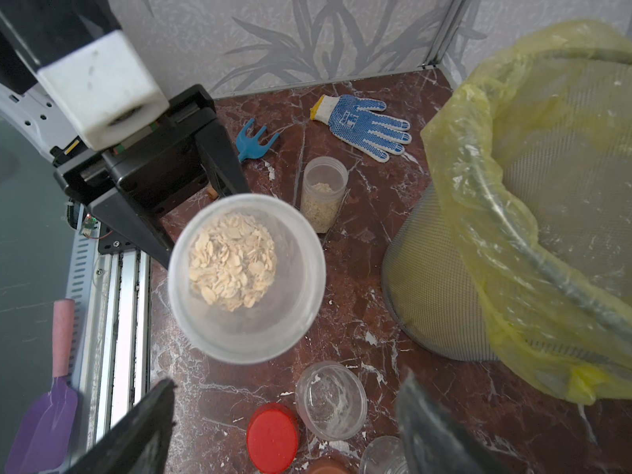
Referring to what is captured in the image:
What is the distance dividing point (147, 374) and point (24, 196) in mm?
415

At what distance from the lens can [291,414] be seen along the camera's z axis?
36.0 centimetres

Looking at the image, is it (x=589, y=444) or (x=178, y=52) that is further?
(x=178, y=52)

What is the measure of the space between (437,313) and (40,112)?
53.9 centimetres

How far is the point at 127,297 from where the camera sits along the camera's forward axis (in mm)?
403

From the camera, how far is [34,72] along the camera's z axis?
0.073 m

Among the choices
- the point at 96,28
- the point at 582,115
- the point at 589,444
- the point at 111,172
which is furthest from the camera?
the point at 589,444

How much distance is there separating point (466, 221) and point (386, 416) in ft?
0.994

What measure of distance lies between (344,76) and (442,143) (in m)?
0.616

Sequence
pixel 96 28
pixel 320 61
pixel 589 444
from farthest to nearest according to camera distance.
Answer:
1. pixel 320 61
2. pixel 589 444
3. pixel 96 28

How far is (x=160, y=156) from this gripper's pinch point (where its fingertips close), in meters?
0.139

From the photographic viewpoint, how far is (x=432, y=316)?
0.343 metres

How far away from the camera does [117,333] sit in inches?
15.16

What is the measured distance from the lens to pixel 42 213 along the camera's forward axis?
440 millimetres

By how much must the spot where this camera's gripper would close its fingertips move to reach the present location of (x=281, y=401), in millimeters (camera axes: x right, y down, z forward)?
(-40, 168, 282)

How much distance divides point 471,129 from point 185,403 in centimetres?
44.5

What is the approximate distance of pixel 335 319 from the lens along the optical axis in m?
0.432

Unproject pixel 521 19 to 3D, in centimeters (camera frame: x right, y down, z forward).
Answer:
(38.0, -38.1, 55.6)

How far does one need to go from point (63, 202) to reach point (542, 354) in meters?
0.714

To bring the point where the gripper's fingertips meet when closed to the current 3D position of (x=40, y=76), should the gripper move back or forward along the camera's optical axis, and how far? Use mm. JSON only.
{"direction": "back", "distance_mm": 21}

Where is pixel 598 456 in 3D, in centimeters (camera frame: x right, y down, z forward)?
(37.1, 27.2, 40.2)

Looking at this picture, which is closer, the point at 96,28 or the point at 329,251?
the point at 96,28

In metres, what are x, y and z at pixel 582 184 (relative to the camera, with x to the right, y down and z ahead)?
(0.314, -0.058, 0.361)

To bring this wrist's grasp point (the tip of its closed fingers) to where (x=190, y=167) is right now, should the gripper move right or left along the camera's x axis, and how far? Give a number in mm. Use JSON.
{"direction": "left", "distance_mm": 80}

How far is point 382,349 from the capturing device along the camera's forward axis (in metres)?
0.422

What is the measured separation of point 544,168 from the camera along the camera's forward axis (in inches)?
14.67
